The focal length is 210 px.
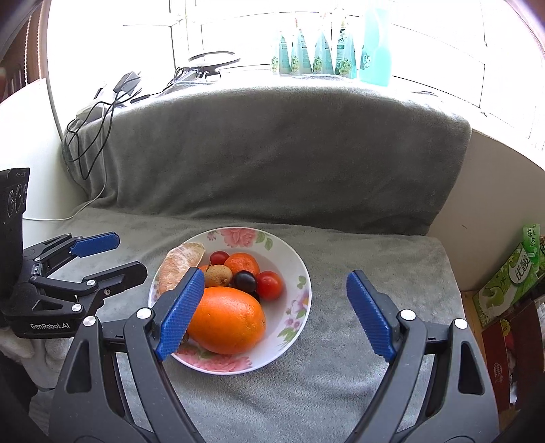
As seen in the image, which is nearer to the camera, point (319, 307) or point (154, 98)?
point (319, 307)

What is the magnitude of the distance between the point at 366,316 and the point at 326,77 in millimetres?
304

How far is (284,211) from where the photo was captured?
12.50 inches

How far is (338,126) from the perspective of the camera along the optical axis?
0.736 feet

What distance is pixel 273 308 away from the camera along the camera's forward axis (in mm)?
207

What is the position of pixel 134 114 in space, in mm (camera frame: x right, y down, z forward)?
(-223, -161, 251)

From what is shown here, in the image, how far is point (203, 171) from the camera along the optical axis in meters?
0.302

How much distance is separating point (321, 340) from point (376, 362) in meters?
0.065

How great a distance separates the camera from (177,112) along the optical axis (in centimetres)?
24.4

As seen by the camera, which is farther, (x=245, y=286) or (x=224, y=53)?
(x=224, y=53)

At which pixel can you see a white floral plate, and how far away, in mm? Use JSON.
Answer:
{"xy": [300, 266], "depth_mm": 223}

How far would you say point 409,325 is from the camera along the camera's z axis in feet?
0.199

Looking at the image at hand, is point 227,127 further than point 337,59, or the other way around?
point 337,59

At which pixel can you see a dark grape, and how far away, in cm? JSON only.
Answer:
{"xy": [245, 279], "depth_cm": 19.5}

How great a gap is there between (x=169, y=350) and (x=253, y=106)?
0.814 feet

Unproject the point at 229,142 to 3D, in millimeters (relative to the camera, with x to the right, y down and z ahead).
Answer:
(-59, -96, 265)

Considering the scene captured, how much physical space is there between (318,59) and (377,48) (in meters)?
0.179

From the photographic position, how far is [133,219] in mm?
336

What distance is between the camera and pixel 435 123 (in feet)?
0.602
